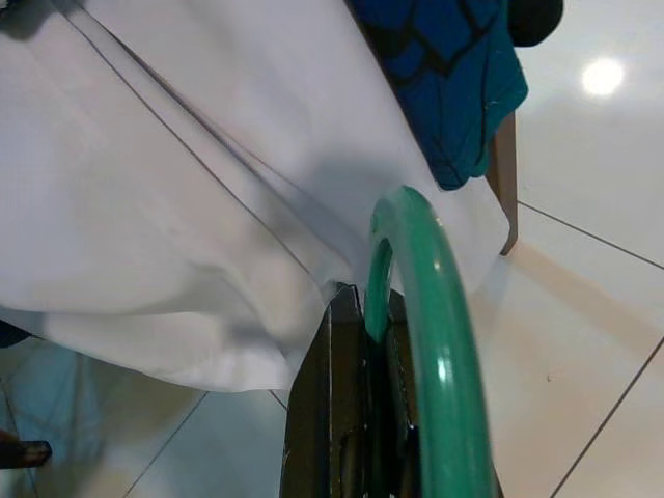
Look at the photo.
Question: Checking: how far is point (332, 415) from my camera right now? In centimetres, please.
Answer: 6.7

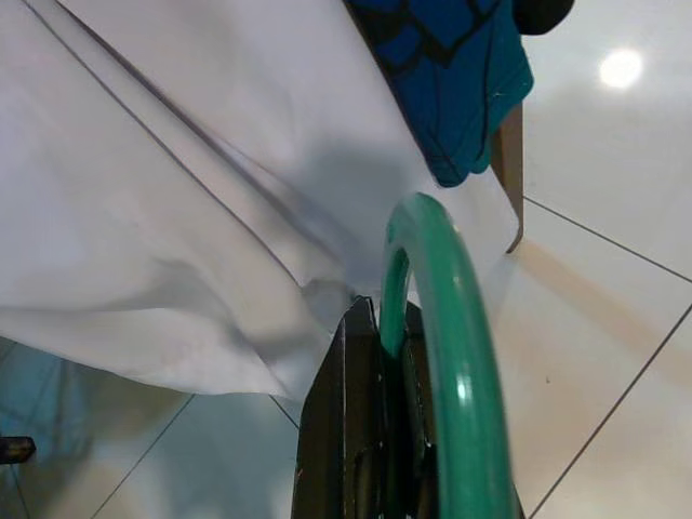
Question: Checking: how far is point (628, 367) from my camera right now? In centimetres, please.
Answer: 61.6

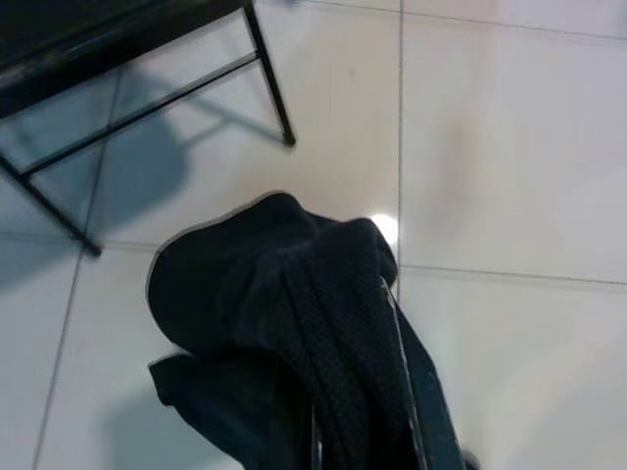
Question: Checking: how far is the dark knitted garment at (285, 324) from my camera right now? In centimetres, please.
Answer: 7.4

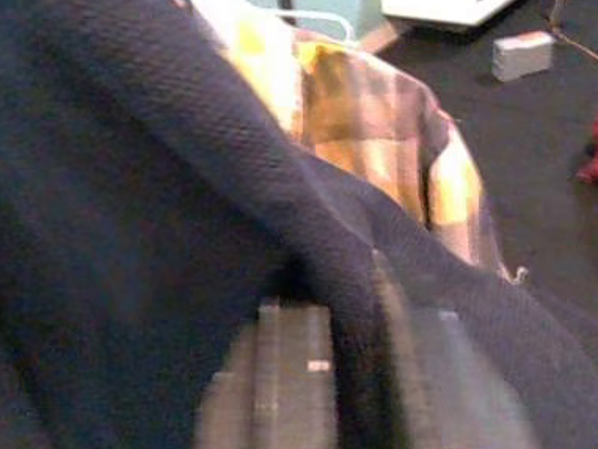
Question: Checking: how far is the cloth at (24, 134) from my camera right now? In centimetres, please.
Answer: 8.9

